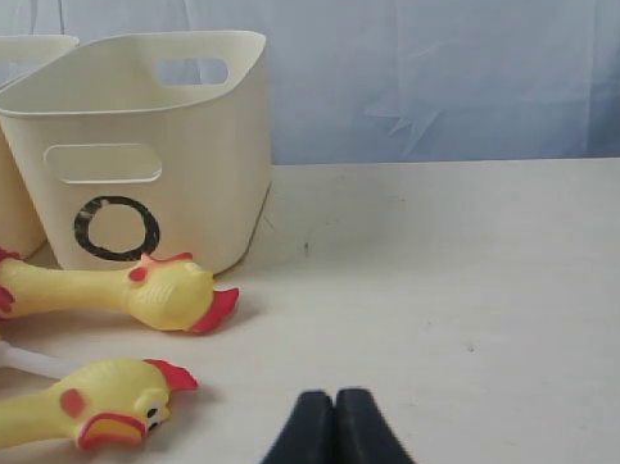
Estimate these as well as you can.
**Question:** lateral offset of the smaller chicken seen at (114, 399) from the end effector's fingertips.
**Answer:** Left: 0.115 m.

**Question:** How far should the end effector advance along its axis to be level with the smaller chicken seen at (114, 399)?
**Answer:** Approx. 0.195 m.

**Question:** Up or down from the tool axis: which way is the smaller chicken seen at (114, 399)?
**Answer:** Down.

